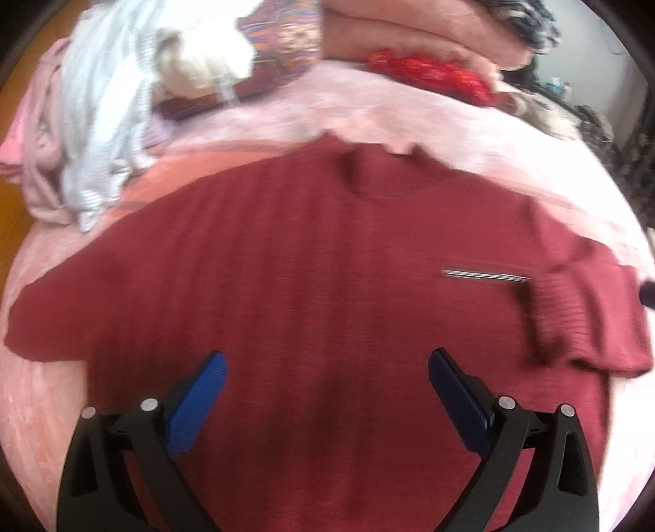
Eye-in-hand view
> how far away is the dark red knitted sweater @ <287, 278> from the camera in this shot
16.8 centimeters.
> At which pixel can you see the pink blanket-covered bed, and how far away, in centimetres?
<409, 119>, 30.1 centimeters
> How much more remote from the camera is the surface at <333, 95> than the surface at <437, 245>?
16.7 centimeters.
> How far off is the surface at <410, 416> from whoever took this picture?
12.5 centimeters.
